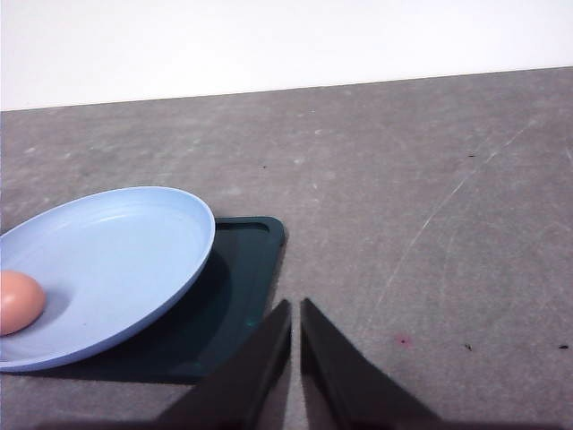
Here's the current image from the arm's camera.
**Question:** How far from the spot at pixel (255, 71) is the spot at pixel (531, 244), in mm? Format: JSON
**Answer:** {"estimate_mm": 523}

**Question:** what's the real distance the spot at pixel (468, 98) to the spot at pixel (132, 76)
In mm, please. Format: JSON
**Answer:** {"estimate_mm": 556}

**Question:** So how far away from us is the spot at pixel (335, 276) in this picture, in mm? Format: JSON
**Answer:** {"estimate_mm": 305}

